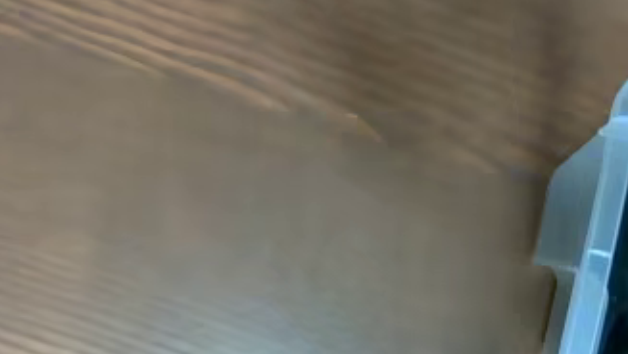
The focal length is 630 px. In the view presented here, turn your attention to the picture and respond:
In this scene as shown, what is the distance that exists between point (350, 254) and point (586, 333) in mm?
164

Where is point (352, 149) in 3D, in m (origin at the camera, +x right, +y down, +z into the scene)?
(0.024, -0.016, 0.379)

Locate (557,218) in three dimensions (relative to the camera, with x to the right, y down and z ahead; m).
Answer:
(0.139, 0.023, 0.340)

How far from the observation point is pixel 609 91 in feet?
1.244

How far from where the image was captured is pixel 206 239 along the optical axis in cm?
37.4

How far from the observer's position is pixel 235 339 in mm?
366

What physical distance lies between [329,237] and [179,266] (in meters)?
0.088

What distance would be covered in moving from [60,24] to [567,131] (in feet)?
1.027

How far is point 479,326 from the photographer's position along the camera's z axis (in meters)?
0.362

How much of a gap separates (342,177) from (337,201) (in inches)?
0.56

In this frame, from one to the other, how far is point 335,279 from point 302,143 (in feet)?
0.275

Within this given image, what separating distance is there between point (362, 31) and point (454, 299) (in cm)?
17.2

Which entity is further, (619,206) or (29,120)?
(29,120)

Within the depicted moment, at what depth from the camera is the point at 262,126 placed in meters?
0.382

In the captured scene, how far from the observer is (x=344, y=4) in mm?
391

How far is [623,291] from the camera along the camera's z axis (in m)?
0.272

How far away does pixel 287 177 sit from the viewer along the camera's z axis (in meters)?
0.378

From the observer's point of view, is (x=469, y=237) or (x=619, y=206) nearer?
(x=619, y=206)

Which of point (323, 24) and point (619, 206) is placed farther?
point (323, 24)

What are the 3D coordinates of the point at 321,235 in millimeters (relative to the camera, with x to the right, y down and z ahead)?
(6, 35, 372)

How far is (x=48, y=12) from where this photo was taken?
0.395 meters
